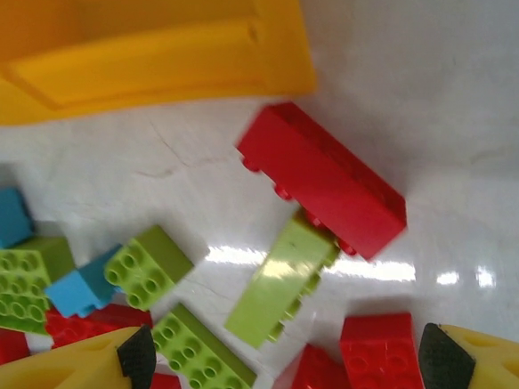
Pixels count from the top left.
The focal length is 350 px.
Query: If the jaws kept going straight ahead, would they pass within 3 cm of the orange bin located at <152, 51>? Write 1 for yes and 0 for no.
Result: 0
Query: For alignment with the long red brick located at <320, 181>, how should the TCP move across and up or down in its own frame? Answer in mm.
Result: Move 12 mm to the right and 30 mm up.
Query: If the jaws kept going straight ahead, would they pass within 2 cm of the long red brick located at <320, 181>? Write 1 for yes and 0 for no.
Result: 0
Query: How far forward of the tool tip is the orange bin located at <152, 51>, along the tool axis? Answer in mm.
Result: Around 52 mm to go.
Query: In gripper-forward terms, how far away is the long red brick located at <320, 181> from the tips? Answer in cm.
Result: Approx. 4.3 cm.
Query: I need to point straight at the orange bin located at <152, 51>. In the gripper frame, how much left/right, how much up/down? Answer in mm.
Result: The in-plane displacement from the gripper axis to the orange bin located at <152, 51> amounts to 42 mm to the left and 70 mm up.
